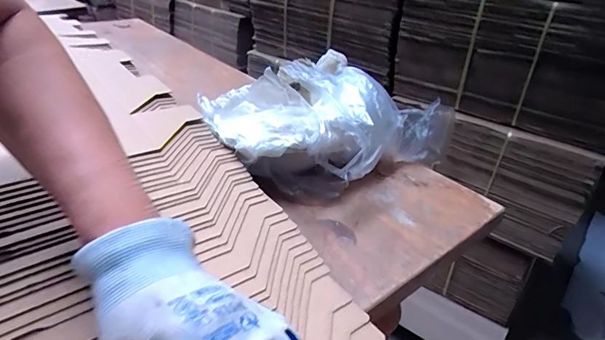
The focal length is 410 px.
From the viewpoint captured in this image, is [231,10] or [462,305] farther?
[231,10]

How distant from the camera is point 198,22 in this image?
6.597 feet

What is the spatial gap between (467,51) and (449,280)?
2.144 feet

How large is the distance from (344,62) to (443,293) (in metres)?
0.910

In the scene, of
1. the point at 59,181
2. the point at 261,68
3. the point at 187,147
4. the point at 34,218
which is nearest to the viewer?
the point at 59,181

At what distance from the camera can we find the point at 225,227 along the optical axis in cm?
38.4

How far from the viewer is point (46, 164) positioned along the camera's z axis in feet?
0.905

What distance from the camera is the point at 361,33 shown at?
1.055 meters

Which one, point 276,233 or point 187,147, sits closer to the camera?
point 276,233

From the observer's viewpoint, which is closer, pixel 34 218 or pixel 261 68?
pixel 34 218

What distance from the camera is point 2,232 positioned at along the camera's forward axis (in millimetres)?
320

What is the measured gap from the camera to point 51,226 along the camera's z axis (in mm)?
324

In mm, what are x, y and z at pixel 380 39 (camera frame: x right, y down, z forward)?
(198, -330, 1032)

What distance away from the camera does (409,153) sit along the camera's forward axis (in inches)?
22.81

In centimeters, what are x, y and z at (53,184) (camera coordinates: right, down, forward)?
(-17.2, 1.0, 28.2)

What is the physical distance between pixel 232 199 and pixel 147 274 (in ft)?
0.636

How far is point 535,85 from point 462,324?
0.659 meters

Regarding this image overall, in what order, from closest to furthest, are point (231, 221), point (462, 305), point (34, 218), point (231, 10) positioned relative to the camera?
point (34, 218) < point (231, 221) < point (462, 305) < point (231, 10)

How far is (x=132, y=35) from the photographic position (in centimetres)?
113.3

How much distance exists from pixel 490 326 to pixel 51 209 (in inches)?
45.29

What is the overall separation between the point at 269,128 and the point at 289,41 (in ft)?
2.703

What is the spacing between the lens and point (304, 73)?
49.9 centimetres

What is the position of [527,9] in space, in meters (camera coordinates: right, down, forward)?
(0.481, -0.343, 0.873)
